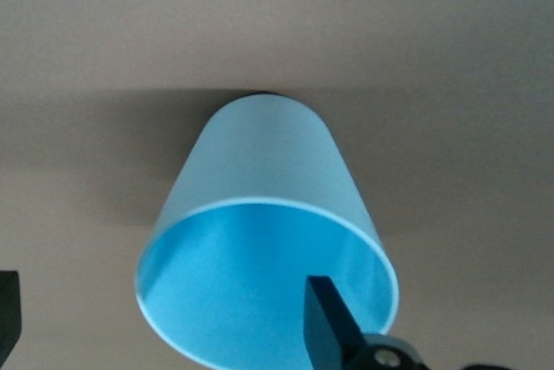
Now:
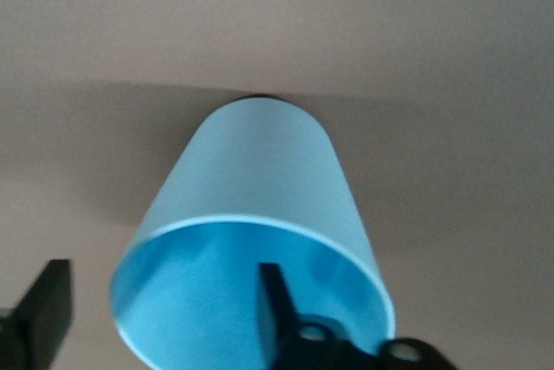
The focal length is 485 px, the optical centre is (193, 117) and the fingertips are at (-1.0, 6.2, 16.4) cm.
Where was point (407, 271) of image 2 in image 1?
[409, 249]
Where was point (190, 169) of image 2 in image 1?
[201, 162]
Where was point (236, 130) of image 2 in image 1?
[241, 124]
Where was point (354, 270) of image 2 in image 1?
[362, 245]
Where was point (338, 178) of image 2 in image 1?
[339, 163]
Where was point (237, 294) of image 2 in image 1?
[254, 277]
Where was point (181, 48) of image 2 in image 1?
[183, 53]
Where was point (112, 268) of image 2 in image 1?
[136, 259]
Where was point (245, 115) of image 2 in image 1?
[247, 111]
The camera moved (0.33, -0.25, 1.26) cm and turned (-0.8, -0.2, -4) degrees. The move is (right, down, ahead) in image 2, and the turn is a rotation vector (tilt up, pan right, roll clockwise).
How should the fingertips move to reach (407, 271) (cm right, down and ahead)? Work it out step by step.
Match in image 1: (409, 249)
Lens distortion: small
With the camera's turn undone = (409, 249) rotated by (0.8, 0.2, 4) degrees = (401, 257)
Parallax in y = 257 - 271 = -14 px
Pixels from centre = 257 - 117 = 140 px
Depth = (focal length * move down - pixels from centre * move ahead) / parallax = (485 * (-0.25) - 140 * 1.26) / (-14) = (-121.25 - 176.4) / (-14) = -297.65 / (-14) = 21.3 cm
Right of the camera = (x - centre x) * depth / focal length = (407 - 193) * 21.3 / 485 = 9.4 cm
Down from the camera = (y - centre y) * depth / focal length = (271 - 117) * 21.3 / 485 = 6.8 cm
From the fingertips = (right, down, depth) - fingertips = (9.4, 6.8, 21.3) - (-1.0, 6.2, 16.4) = (10.4, 0.6, 4.9) cm
Between the fingers? no
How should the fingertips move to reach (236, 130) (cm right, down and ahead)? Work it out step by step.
Match in image 1: (241, 124)
Lens distortion: small
With the camera's turn undone = (241, 124) rotated by (0.8, 0.2, 4) degrees = (242, 121)
Parallax in y = 121 - 130 = -9 px, too small to triangulate
Depth ~ 16.0 cm
Right of the camera = (x - centre x) * depth / focal length = (236 - 193) * 16.0 / 485 = 1.4 cm
Down from the camera = (y - centre y) * depth / focal length = (130 - 117) * 16.0 / 485 = 0.4 cm
From the fingertips = (right, down, depth) - fingertips = (1.4, 0.4, 16.0) - (-1.0, 6.2, 16.4) = (2.4, -5.8, -0.4) cm
Between the fingers? no
